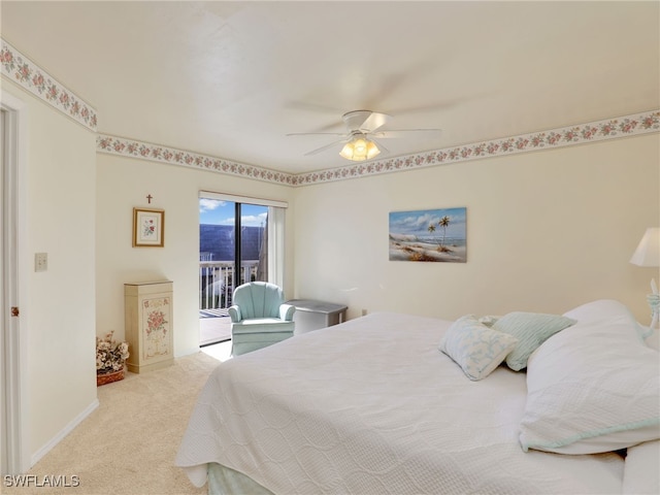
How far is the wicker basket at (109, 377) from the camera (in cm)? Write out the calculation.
Edge pixels: (96, 380), (125, 372)
Actual size ≈ 28.1 cm
Size in pixels = √((125 − 96)² + (380 − 372)²) = 30 px
Focal length ≈ 340 px
Distance from the camera = focal length × actual size / size in pixels = 340 × 28.1 / 30 = 318.5 cm
